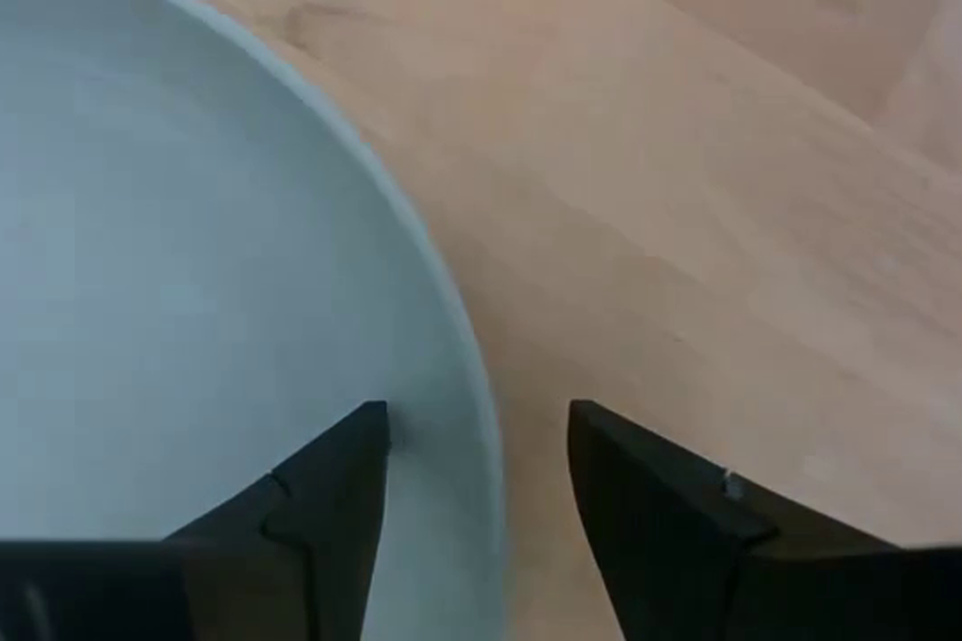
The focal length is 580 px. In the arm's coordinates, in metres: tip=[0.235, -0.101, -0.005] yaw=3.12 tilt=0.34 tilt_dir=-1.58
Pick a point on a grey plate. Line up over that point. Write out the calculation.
Grey plate: pixel (150, 283)
Spot straight below the gripper: (473, 419)
Error right in the image ≈ -0.063 m
Error up in the image ≈ 0.027 m
Image right, in the arm's axes = (cos(yaw), sin(yaw)) = (cos(3.12), sin(3.12)) = (-1.000, 0.022)
Image up, in the arm's axes = (-sin(yaw), cos(yaw)) = (-0.022, -1.000)
Move = error right × image right + error up × image up = -0.063 × (-1.000, 0.022) + 0.027 × (-0.022, -1.000) = (0.062, -0.028) m
New position = tip + move = (0.235, -0.101) + (0.062, -0.028) = (0.297, -0.129) m
Length of the move = √(0.062² + (-0.028)²) = 0.068 m
Already lined up (within 0.02 m)? 0.068 ≥ 0.02, so no
